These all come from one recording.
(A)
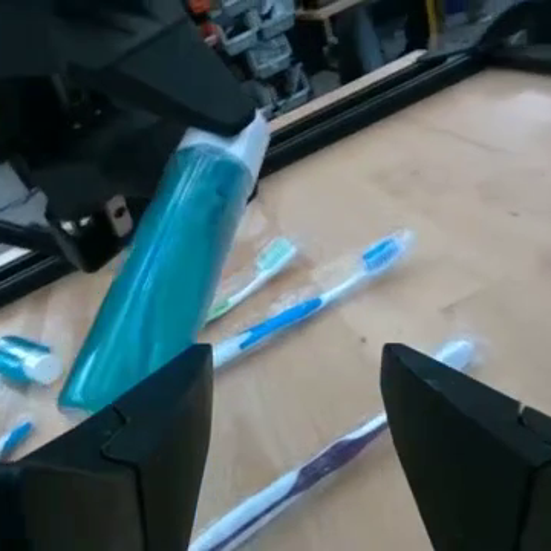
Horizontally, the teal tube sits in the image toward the left.
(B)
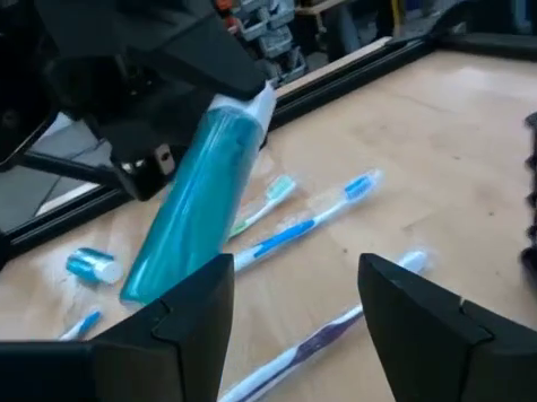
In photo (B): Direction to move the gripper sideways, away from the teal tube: right.
